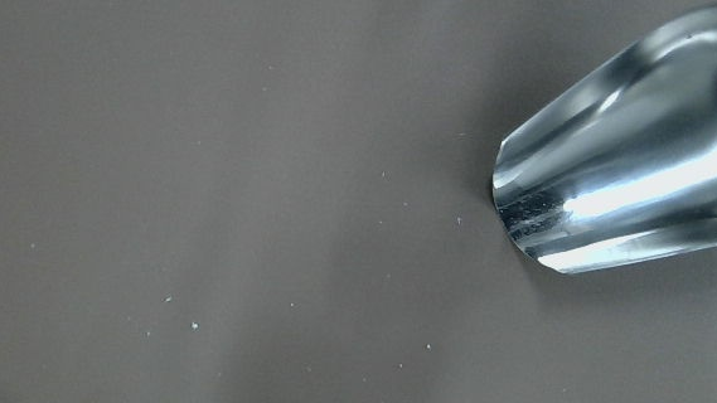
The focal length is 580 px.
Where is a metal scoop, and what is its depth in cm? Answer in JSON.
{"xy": [640, 168], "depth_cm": 26.2}
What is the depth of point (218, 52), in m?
0.31
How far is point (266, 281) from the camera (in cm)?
29.7
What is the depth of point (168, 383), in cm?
29.8
